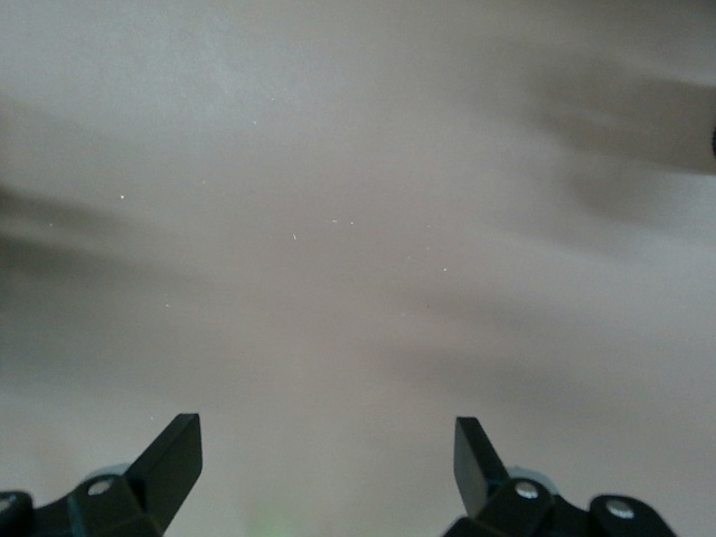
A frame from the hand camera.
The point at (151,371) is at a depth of 589 mm.
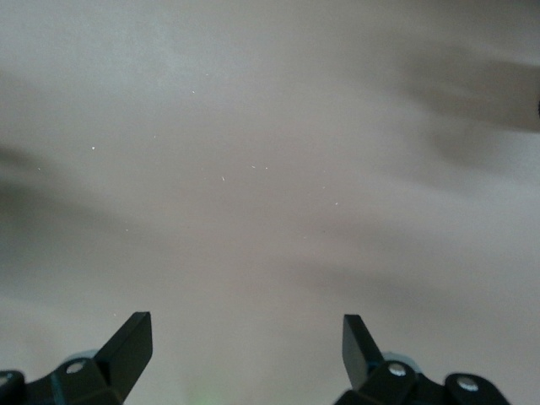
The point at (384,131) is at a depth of 517 mm.
